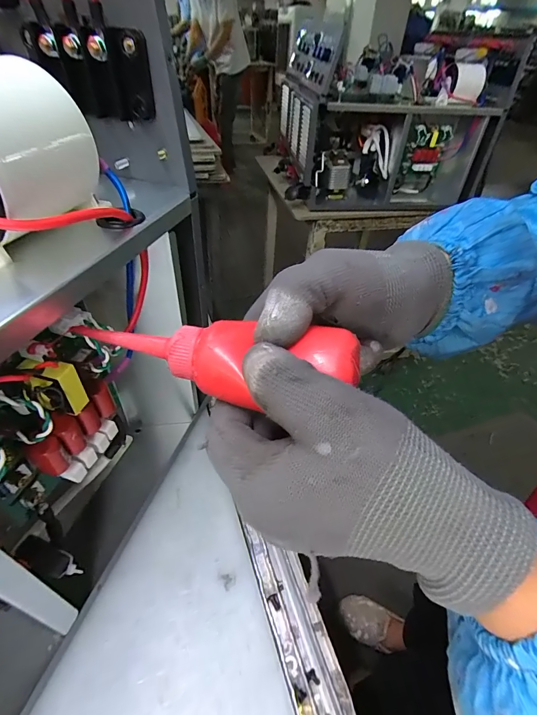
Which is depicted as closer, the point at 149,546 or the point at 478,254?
the point at 478,254

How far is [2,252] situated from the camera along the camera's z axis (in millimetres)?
183

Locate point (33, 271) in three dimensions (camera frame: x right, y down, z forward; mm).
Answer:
(-130, -48, 196)

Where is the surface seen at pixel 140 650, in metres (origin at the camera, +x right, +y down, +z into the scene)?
(-0.096, 0.221, 0.266)

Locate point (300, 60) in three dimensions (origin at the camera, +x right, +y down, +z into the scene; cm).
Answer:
(9.9, -92.9, 110.8)

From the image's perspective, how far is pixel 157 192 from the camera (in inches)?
11.49

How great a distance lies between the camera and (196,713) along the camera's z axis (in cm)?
24.3

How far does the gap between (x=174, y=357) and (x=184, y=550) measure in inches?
8.56

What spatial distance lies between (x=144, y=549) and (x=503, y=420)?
4.691ft

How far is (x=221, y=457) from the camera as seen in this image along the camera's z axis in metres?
0.158

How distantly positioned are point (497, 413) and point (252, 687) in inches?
55.37

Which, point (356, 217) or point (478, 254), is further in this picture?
point (356, 217)

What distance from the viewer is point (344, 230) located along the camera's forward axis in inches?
40.42

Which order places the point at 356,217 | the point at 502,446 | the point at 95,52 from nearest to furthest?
the point at 95,52
the point at 356,217
the point at 502,446

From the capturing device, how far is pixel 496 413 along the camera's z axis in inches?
53.04

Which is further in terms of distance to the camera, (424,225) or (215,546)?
(215,546)

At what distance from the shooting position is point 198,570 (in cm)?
30.6

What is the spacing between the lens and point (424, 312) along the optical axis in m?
0.219

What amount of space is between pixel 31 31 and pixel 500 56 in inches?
46.07

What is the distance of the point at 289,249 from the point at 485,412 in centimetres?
107.0

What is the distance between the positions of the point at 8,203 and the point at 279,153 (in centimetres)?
133.6

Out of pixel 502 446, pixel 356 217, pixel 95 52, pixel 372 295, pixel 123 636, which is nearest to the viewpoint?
pixel 372 295

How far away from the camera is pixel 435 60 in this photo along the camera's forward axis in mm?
948
